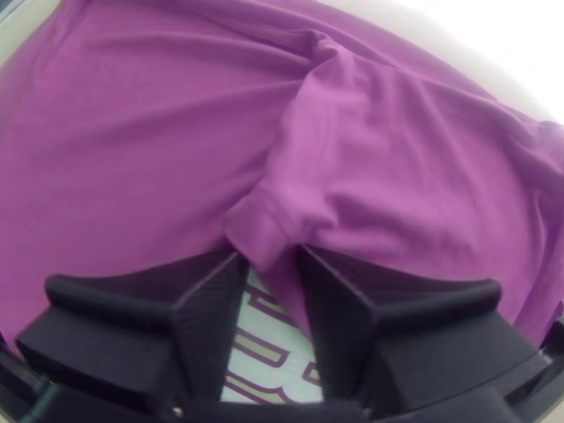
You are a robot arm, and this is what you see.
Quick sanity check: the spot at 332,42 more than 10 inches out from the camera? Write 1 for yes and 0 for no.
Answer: 0
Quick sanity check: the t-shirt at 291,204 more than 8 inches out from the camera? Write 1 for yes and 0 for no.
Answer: 0
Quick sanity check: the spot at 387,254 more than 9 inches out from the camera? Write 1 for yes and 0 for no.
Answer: 0
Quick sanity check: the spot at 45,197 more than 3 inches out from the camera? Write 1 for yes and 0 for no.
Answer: 1
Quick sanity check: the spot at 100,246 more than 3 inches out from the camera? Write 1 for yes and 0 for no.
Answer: 1
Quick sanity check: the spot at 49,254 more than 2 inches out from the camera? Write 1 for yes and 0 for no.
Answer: 1
